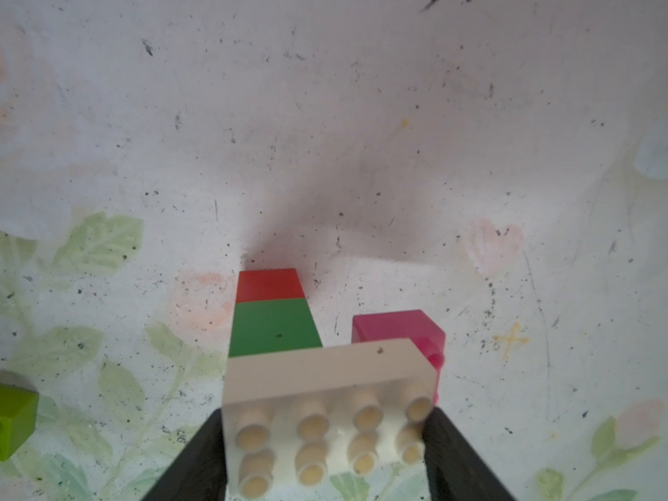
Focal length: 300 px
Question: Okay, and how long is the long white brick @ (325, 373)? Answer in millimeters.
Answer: My estimate is 59 millimeters.

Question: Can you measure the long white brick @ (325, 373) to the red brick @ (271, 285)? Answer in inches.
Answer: Approximately 3.0 inches.

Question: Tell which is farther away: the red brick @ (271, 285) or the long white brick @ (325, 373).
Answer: The red brick is deeper.

